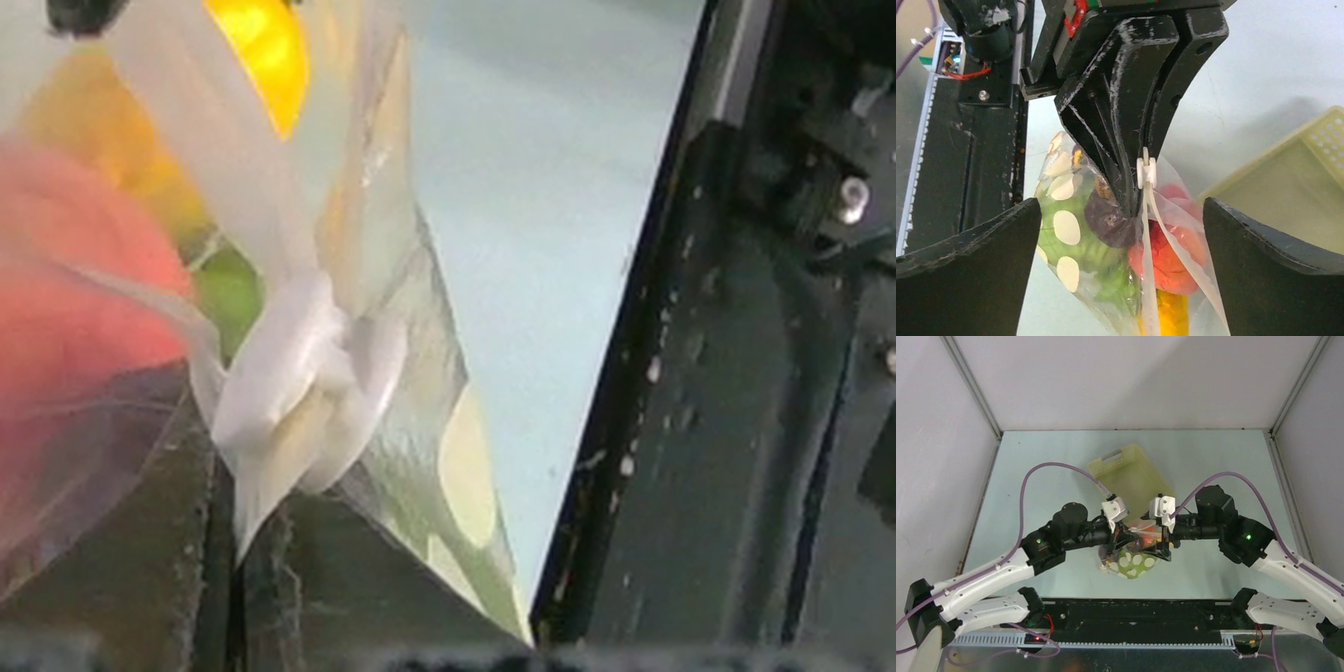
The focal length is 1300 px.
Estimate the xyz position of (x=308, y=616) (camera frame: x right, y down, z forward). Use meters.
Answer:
(-0.009, 0.018, 0.083)

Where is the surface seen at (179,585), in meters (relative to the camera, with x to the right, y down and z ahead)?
(-0.018, 0.017, 0.087)

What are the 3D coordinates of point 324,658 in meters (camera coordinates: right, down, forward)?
(-0.007, 0.018, 0.075)

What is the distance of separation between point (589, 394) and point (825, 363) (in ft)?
0.262

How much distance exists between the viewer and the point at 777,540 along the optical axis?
409mm

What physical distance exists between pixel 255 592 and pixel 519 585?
0.302 metres

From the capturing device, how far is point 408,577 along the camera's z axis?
3.64 inches

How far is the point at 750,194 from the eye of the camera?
44.2cm

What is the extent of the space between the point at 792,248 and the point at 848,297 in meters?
0.024

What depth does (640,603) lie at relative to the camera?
39.1 cm

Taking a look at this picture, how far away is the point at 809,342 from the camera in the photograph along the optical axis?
1.431 feet

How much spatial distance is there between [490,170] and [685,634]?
0.504 ft

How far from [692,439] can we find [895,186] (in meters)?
0.120

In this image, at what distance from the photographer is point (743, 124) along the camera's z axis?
458 mm

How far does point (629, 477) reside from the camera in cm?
40.3

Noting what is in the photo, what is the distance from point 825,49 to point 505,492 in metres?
0.202

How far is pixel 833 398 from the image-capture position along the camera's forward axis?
43.2 centimetres

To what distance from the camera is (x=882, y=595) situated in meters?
0.411
